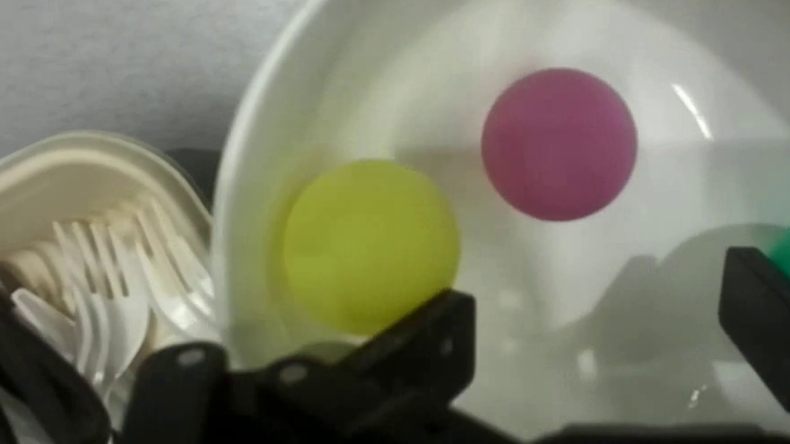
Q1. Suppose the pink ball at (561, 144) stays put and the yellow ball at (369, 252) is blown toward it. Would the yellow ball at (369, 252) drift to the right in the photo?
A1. yes

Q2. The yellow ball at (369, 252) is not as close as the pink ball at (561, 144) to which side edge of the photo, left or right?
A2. right

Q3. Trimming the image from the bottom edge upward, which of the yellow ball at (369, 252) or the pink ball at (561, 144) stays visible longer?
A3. the pink ball

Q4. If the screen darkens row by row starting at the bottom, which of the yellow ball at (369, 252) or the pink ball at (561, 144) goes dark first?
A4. the yellow ball

